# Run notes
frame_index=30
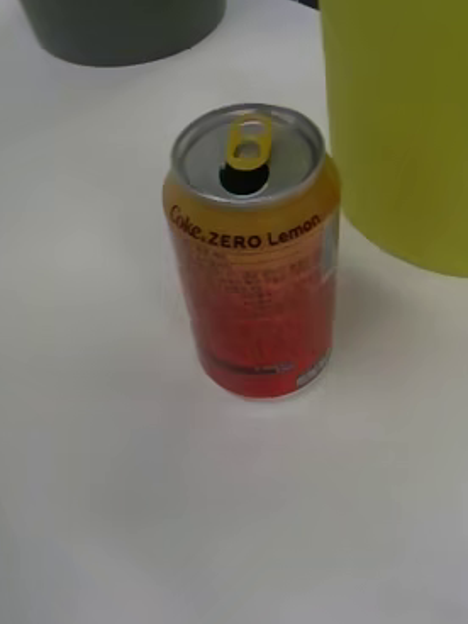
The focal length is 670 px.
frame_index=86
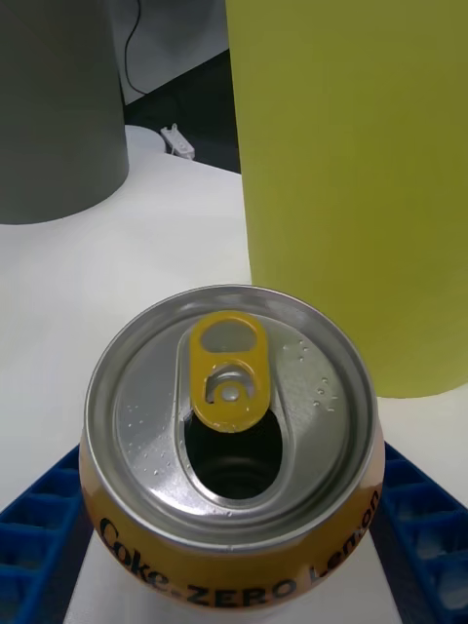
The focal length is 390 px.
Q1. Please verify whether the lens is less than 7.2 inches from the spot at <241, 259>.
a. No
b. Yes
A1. a

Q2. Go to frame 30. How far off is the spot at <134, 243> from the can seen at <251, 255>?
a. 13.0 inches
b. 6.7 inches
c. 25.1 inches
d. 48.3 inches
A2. b

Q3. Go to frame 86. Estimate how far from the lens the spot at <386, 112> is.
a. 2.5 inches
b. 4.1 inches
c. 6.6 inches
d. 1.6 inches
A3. b

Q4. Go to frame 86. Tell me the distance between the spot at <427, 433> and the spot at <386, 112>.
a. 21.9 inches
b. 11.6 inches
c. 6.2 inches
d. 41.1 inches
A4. c

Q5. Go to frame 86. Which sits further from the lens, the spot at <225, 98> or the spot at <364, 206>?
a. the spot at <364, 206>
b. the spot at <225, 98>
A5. b

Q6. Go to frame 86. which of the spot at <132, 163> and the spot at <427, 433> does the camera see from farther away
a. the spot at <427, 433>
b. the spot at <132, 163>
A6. b

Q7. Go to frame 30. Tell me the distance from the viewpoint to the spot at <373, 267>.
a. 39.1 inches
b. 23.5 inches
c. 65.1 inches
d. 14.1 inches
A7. d

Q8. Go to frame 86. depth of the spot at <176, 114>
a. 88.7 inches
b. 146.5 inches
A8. a

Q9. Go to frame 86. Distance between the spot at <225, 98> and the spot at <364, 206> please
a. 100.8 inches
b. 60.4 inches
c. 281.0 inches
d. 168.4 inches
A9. a

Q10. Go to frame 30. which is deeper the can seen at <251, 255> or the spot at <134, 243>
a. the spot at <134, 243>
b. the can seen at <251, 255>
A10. a

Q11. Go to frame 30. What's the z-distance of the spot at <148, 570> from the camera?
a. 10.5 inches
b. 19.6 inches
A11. a

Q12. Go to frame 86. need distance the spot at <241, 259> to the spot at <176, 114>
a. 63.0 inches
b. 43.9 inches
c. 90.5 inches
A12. c

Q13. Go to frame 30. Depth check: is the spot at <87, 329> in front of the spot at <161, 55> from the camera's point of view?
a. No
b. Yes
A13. b

